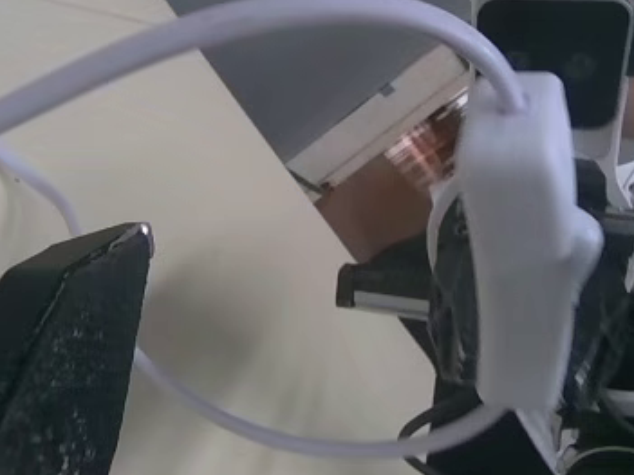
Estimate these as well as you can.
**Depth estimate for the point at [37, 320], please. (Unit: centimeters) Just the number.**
6.9

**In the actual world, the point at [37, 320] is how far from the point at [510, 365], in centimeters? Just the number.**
6.8

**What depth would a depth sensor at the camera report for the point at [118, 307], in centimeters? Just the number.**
9.0

